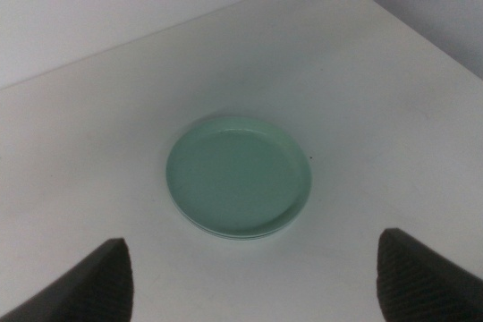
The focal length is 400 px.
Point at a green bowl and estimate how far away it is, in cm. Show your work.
Pixel: (240, 174)
Endpoints: (166, 177), (310, 177)
Apparent size = 310 - 166 = 144 px
Physical size ~ 19.3 cm
Distance = focal length * physical size / apparent size = 400 * 19.3 / 144 = 53.6 cm
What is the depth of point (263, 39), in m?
0.750
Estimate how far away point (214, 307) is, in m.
0.450
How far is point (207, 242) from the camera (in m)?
0.495
